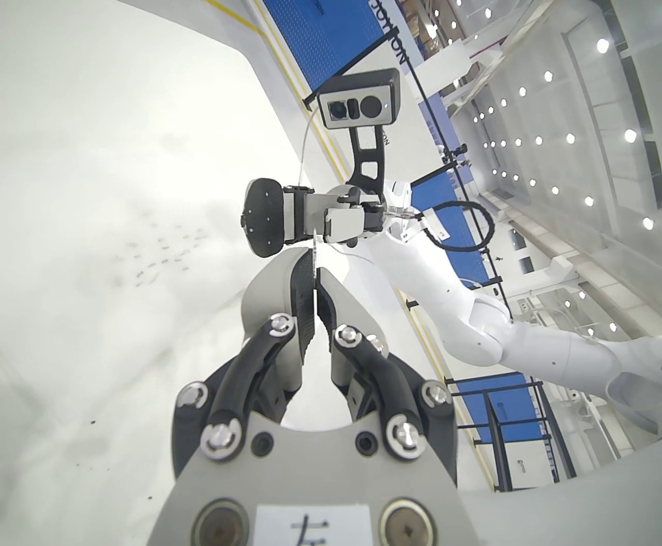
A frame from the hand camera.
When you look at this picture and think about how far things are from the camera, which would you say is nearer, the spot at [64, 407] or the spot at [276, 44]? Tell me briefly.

The nearer one is the spot at [64, 407].

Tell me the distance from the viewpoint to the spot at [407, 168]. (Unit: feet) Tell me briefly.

That's 8.8 feet.

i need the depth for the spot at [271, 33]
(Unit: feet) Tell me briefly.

I'd estimate 8.1 feet.

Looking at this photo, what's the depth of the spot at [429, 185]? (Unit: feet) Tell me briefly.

Around 8.7 feet.

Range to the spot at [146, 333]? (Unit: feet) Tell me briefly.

Looks like 0.8 feet.

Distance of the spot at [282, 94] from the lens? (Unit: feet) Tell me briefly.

That's 7.7 feet.

